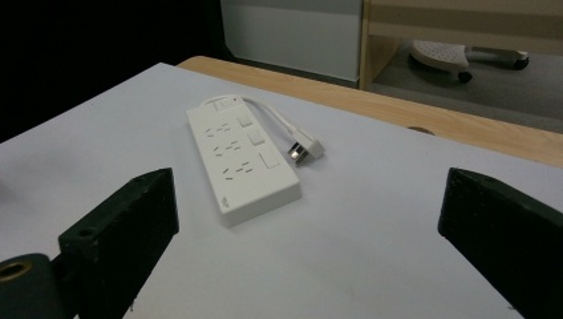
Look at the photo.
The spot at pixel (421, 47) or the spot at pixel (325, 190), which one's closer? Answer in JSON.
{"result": "spot at pixel (325, 190)"}

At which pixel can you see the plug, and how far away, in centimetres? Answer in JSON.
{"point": [304, 148], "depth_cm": 33.6}

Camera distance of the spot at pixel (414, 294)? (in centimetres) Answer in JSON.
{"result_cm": 22.6}

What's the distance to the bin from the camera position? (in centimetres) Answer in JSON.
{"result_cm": null}

